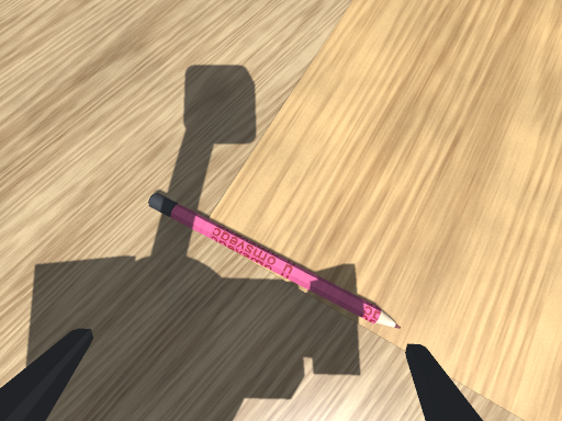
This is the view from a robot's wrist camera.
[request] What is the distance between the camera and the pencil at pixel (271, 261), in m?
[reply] 0.153m
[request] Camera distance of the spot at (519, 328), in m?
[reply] 0.155m
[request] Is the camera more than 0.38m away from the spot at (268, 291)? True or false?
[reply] false
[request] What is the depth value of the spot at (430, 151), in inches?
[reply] 7.0in
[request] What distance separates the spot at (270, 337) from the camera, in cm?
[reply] 15.3cm
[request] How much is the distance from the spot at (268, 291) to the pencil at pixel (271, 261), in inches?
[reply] 0.6in
